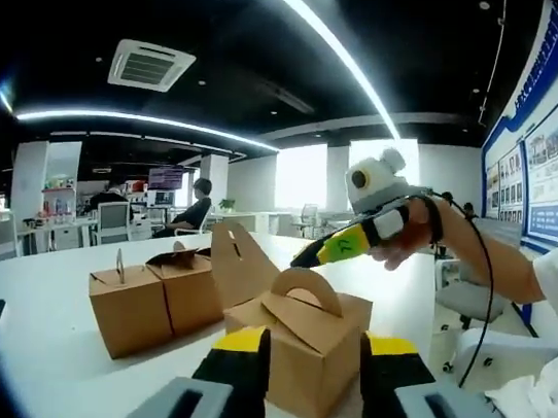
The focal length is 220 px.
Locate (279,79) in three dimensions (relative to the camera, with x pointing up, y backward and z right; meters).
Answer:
(1.886, -2.769, -0.054)

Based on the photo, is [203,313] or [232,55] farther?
[232,55]

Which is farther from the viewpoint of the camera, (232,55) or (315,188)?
(315,188)

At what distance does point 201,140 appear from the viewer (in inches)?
202.97

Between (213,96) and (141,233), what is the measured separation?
2.340 m

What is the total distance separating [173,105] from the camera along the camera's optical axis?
10.422 ft

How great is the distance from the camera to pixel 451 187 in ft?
10.971

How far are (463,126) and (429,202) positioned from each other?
13.816 ft

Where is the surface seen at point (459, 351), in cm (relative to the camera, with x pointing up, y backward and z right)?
(-26.8, -23.6, 33.9)

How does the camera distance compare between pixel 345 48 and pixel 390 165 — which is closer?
pixel 390 165

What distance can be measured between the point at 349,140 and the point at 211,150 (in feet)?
12.376

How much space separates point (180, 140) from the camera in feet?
16.247

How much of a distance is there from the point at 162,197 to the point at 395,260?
356.4 cm

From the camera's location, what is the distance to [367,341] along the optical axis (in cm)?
8.3

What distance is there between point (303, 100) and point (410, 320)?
3.763 meters

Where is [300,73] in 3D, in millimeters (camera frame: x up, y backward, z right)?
(1889, -2588, 222)

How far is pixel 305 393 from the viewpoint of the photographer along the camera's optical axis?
0.357 ft

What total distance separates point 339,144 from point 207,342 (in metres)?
5.120

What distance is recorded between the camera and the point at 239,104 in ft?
11.477

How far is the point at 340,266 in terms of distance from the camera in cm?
58.4

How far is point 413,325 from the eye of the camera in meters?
0.240

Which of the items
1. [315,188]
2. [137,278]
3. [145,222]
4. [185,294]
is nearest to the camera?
[137,278]

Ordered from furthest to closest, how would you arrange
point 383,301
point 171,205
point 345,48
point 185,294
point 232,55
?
point 171,205 → point 232,55 → point 345,48 → point 383,301 → point 185,294
